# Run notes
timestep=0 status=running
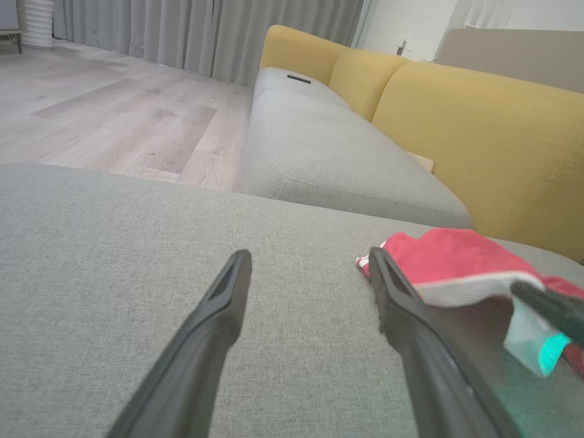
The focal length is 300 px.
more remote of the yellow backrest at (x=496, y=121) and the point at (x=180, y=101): the point at (x=180, y=101)
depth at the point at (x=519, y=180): 27 inches
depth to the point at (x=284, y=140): 31 inches
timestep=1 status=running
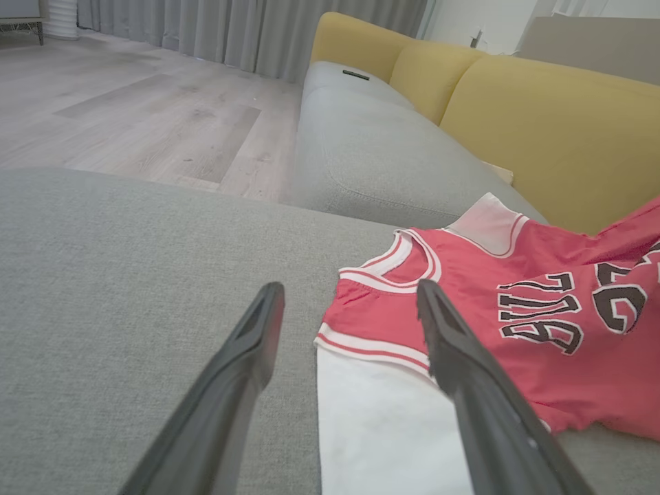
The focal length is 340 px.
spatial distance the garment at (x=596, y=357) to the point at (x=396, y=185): 18 inches
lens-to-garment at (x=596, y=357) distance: 9 inches
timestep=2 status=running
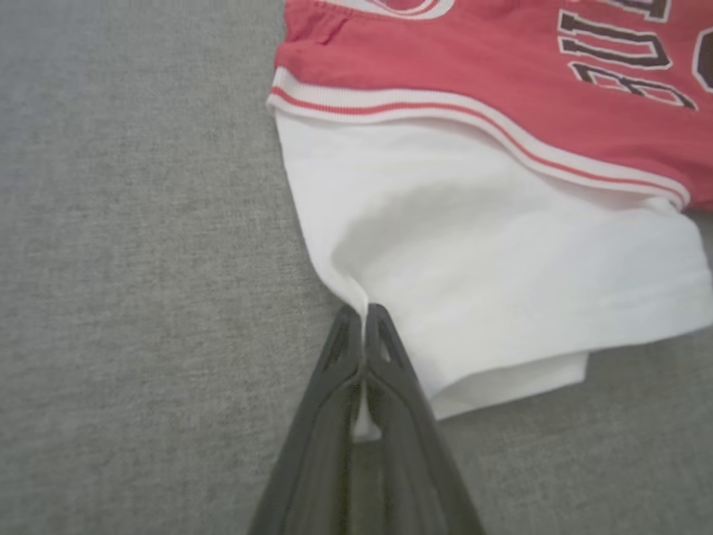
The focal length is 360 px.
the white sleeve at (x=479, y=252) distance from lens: 5 inches
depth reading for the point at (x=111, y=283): 4 inches
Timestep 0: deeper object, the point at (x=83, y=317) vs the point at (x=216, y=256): the point at (x=216, y=256)
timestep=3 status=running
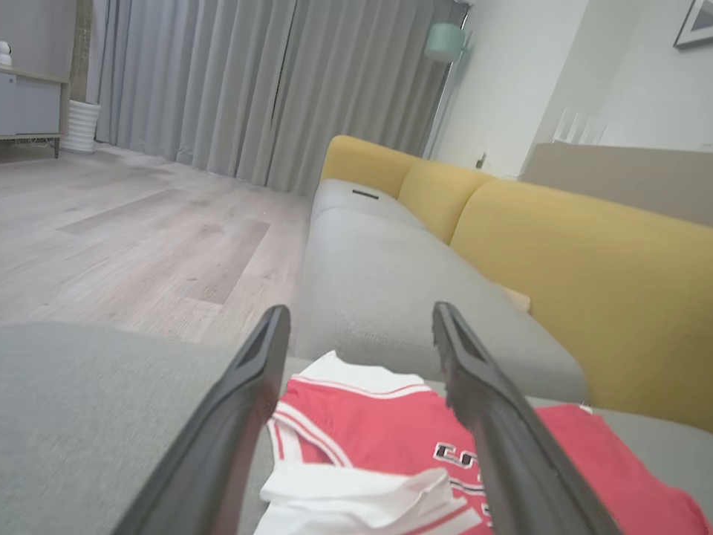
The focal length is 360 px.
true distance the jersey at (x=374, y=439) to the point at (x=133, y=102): 156 inches
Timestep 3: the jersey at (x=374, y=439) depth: 12 inches
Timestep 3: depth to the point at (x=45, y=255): 47 inches
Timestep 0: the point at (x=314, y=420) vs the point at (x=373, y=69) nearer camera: the point at (x=314, y=420)
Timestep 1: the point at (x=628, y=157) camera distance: 25 inches
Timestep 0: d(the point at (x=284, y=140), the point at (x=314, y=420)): 27 inches
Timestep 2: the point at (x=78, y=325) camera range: 4 inches
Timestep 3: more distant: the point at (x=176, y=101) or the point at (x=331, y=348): the point at (x=176, y=101)
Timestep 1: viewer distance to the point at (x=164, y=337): 8 inches
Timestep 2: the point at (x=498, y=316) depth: 4 inches
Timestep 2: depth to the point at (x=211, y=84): 6 inches
